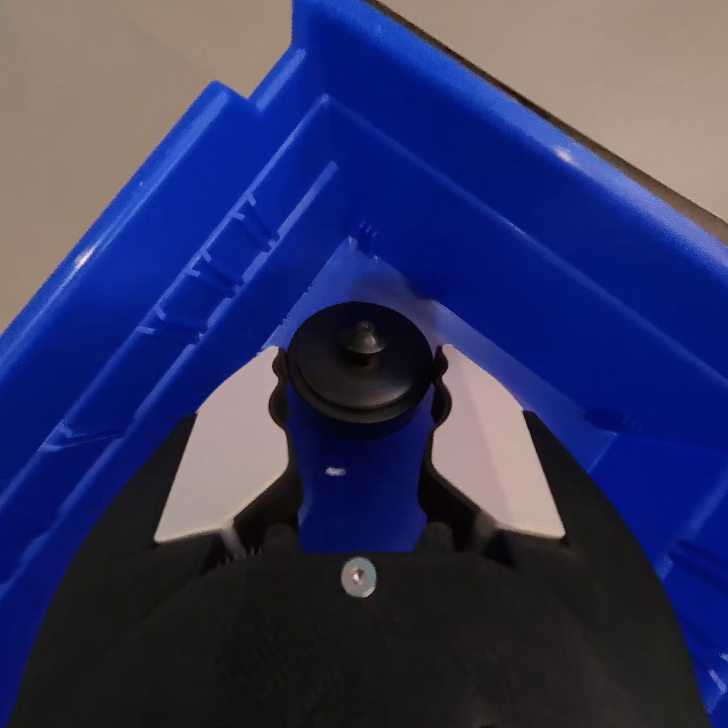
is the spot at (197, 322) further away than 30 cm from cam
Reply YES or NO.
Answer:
NO
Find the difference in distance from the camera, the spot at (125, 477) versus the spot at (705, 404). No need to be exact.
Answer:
Looks like 3 cm.
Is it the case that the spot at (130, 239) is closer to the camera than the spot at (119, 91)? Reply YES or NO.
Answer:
YES
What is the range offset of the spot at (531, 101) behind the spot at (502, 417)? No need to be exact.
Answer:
The spot at (531, 101) is farther by 9 cm.
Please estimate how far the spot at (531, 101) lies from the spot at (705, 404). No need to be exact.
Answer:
I get 18 cm.
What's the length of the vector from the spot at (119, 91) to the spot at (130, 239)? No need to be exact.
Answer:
19 cm
